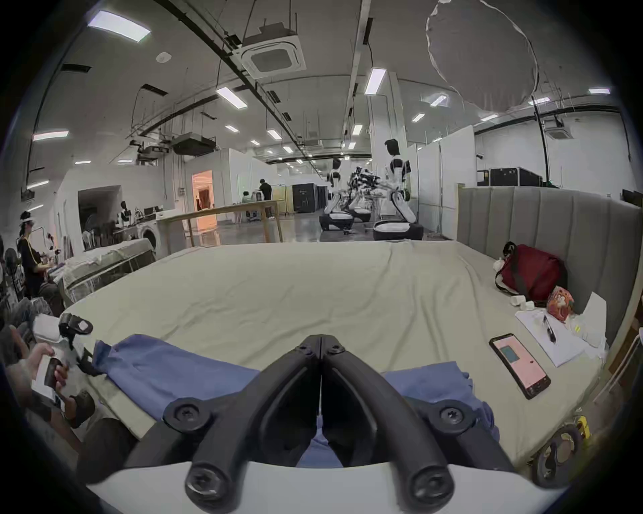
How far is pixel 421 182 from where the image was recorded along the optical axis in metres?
3.549

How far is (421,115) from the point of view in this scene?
618.8cm

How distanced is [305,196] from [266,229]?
6.416 m

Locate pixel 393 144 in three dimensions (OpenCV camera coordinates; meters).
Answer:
(0.991, -1.559, 2.200)

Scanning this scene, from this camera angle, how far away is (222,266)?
31.72 inches

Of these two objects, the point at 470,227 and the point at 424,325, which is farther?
the point at 470,227

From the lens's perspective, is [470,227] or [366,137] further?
[366,137]

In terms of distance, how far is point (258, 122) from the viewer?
22.562 feet

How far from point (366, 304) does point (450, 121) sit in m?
10.362

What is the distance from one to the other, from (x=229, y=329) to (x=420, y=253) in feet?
2.734

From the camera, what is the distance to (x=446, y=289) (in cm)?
48.3

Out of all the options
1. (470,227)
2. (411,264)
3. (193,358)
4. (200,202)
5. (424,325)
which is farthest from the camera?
(200,202)

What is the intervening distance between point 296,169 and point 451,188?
22.431 ft

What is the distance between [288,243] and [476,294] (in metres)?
1.006

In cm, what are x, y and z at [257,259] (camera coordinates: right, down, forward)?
(-30.8, 1.3, 87.5)

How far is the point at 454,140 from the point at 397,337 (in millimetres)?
3208

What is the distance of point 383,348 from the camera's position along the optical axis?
1.022ft

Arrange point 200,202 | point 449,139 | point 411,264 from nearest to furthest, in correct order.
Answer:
point 411,264
point 449,139
point 200,202

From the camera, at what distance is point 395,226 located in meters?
2.440

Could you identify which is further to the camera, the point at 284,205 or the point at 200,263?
the point at 284,205

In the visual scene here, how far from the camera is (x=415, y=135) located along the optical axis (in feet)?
25.163

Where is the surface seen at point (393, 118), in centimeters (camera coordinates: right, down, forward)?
(227.4, -437.0, 469.1)

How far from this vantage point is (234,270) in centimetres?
73.9
